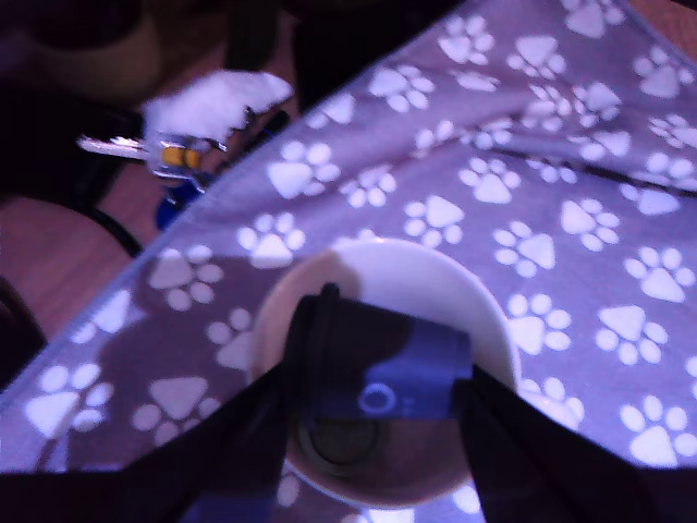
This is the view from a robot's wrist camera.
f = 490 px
1. Report the depth value at the white fluffy tag @ (211, 107).
around 273mm
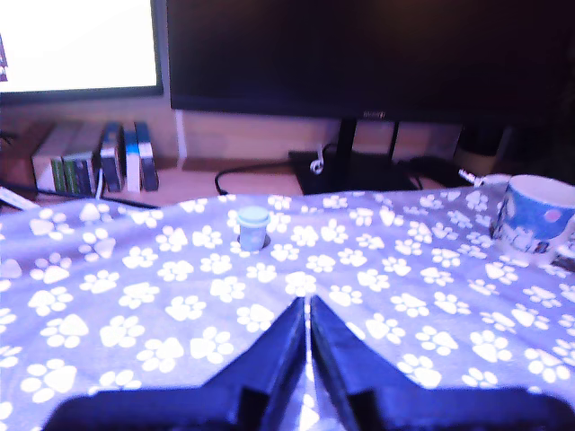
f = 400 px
2. Report the depth value at the coffee cup @ (537, 219).
around 440mm
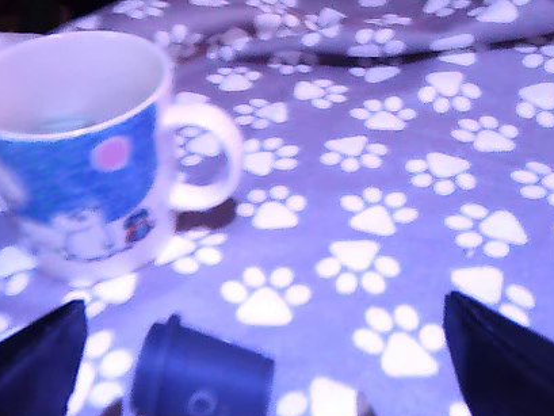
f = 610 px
3. Report the depth value at the cup @ (92, 153).
around 212mm
